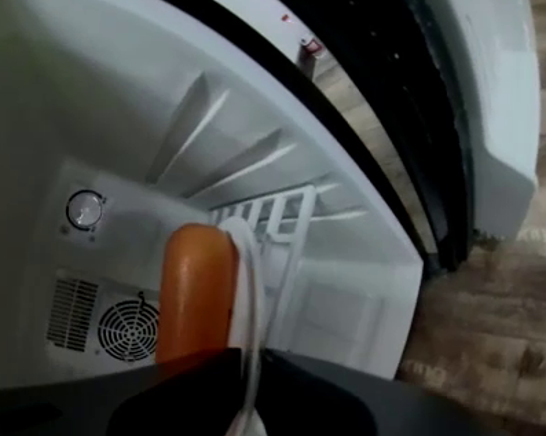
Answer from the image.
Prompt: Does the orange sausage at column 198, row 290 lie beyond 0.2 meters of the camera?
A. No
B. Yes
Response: A

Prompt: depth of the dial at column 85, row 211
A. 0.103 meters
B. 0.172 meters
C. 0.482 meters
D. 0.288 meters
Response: B

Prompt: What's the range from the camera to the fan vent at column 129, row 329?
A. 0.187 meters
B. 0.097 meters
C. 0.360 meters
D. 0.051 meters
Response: A

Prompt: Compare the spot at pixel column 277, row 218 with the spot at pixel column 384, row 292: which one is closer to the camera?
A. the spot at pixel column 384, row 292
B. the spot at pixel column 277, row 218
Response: B

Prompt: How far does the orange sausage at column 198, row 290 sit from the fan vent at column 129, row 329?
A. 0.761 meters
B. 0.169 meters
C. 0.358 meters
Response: B

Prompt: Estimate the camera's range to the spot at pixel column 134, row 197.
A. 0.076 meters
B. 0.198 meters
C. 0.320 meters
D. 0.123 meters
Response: B

